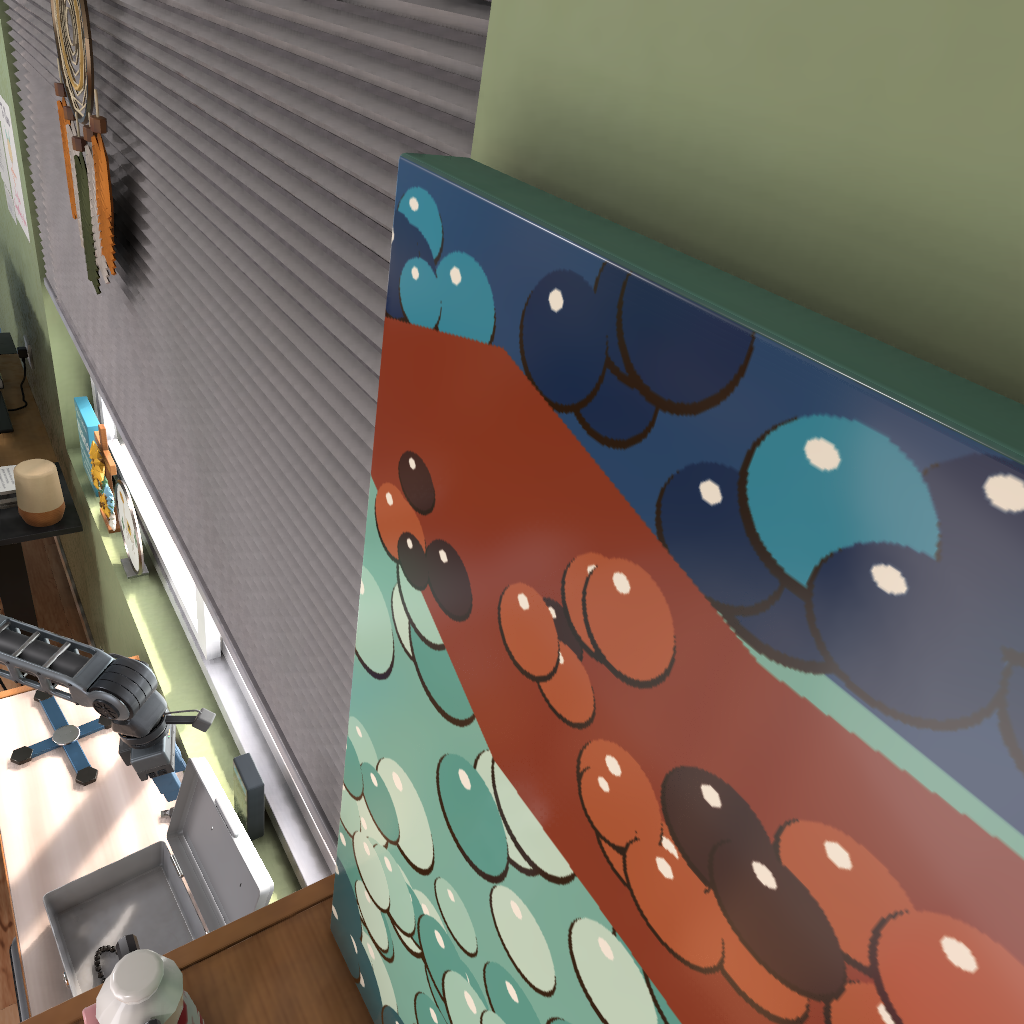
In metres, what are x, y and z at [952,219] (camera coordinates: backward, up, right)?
(-0.194, 0.074, 0.111)

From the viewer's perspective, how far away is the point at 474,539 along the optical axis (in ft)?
1.03

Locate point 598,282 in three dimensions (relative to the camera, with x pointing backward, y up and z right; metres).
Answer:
(-0.227, 0.068, 0.026)

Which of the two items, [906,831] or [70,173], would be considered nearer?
[906,831]

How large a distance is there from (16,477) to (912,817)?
6.799 ft

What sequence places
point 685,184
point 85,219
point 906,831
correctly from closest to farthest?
1. point 906,831
2. point 685,184
3. point 85,219

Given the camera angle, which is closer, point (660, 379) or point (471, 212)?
point (660, 379)

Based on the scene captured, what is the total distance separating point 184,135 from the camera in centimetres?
73.8

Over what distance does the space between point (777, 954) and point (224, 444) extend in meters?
0.76

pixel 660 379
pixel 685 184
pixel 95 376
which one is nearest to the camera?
pixel 660 379

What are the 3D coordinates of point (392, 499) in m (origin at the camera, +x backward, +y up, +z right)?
(-0.368, 0.006, -0.057)

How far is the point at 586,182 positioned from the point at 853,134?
0.363 ft

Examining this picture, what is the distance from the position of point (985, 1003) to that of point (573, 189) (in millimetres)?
283

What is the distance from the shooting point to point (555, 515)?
0.27 meters

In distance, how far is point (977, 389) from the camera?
17.4 cm

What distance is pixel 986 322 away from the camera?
0.631 feet

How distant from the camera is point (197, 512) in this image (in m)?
1.00

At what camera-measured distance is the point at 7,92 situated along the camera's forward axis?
1.69 metres

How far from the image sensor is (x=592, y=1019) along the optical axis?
308mm

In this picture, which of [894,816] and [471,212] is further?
[471,212]

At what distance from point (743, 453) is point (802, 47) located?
4.75 inches

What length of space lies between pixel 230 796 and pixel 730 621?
51.55 inches

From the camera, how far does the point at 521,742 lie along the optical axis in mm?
313
